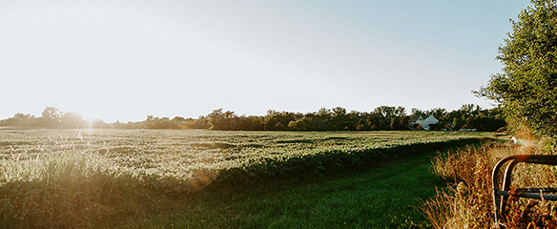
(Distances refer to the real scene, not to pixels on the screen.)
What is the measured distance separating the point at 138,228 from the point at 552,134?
53.8ft

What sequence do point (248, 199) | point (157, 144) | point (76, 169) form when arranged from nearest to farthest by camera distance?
point (76, 169), point (248, 199), point (157, 144)

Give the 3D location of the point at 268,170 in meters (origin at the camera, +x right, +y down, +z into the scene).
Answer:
(-0.25, 1.71, 9.87)

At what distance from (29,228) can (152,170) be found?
2.93m

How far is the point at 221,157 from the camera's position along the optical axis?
40.1ft

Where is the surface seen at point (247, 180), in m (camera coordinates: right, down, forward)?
(-0.81, 1.86, 9.10)

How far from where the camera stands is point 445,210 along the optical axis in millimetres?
6265

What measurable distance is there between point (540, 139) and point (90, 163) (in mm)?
18036

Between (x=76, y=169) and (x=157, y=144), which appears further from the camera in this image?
(x=157, y=144)

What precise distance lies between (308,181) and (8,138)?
2546 cm

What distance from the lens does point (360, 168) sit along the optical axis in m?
14.1

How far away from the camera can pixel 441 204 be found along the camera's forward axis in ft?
20.1

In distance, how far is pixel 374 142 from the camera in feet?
69.4

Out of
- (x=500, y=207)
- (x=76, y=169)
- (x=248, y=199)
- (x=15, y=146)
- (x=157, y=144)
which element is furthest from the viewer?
(x=157, y=144)

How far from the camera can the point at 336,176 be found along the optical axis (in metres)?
12.2

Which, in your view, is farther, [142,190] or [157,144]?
[157,144]

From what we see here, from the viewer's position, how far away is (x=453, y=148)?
79.7 feet

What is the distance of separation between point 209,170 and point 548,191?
22.6ft

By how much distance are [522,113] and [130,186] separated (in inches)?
619

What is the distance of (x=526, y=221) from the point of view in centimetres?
275

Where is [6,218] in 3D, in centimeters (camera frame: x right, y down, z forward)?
(-405, 158, 521)

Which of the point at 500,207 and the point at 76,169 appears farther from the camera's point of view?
the point at 76,169

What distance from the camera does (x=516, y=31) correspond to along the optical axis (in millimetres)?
15591
